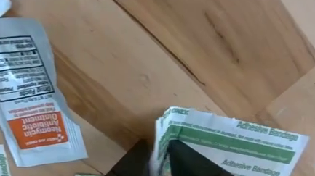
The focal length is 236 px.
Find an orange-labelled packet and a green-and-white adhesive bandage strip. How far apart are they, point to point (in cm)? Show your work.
Orange-labelled packet: at (26, 93), depth: about 6.7 cm
Green-and-white adhesive bandage strip: at (230, 147), depth: about 8.8 cm
Gap across the image: about 6.9 cm
Depth gap = 8.8 - 6.7 = 2.1 cm
Total distance = sqrt(gap across the image^2 + depth gap^2) = sqrt(6.9^2 + 2.1^2) = 7.2 cm
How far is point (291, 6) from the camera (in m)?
0.070
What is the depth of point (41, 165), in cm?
7.8
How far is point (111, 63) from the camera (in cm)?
6.7
